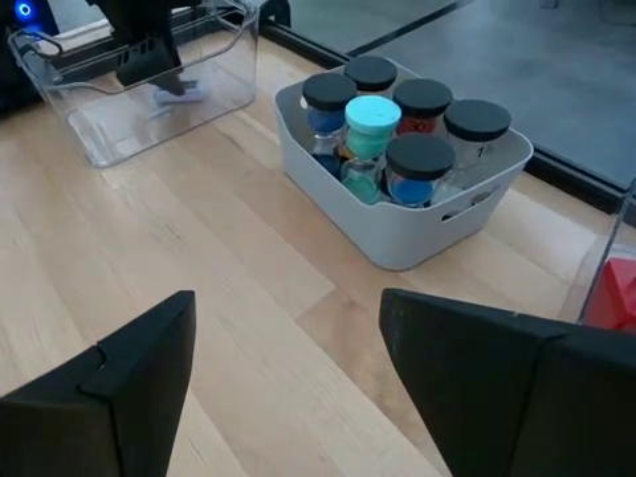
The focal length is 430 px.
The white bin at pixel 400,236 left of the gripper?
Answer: no
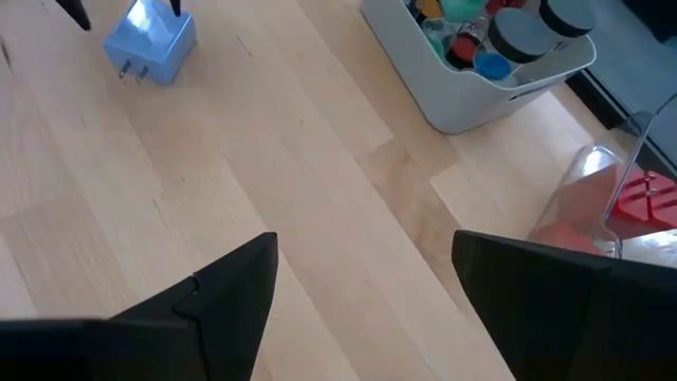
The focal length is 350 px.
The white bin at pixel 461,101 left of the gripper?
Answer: no
